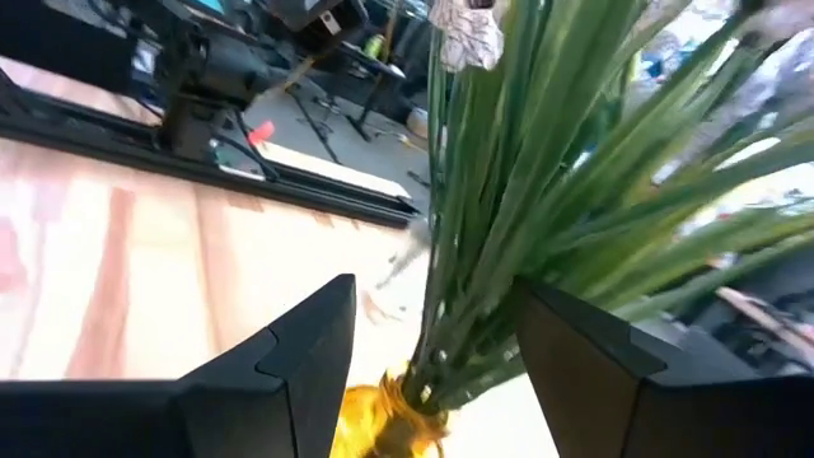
Query: How far left or right of the fingertips is the yellow vase near (396, 420)? Give it in cm.
Result: left: 1.4
Query: In the approach direction, what's the distance between the fingertips and the yellow vase near (396, 420)? Give it in cm. Leave out the unit.
Result: 1.3
Query: Along the gripper frame's vertical axis, how far is the yellow vase near (396, 420) from where the gripper points? Give it in cm.
Result: down: 5.6
